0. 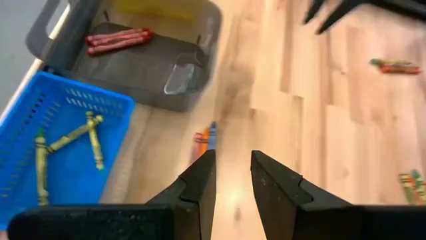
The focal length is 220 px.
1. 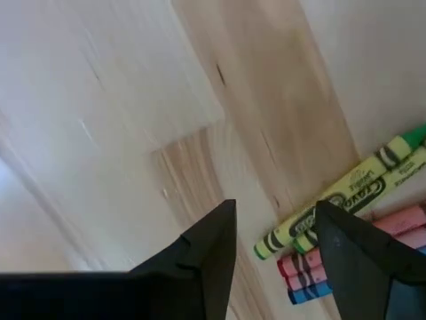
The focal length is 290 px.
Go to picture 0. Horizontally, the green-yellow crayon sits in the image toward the left.
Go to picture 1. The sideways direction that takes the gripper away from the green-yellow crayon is left.
